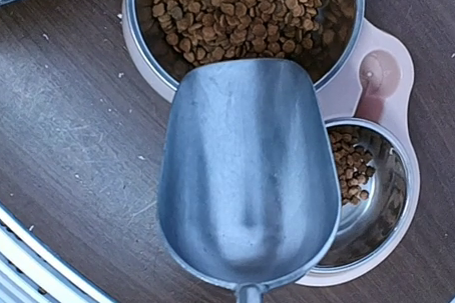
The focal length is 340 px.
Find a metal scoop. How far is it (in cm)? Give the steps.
Location: (250, 203)
Opposite edges: (166, 240), (340, 204)
Size in pixels = √((340 − 166)² + (240 − 204)²) = 178 px
Real size ≈ 5.6 cm
Depth = focal length × real size / size in pixels = 340 × 5.6 / 178 = 10.7 cm
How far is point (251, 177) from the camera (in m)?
0.12
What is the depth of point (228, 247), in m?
0.10
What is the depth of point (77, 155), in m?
0.24
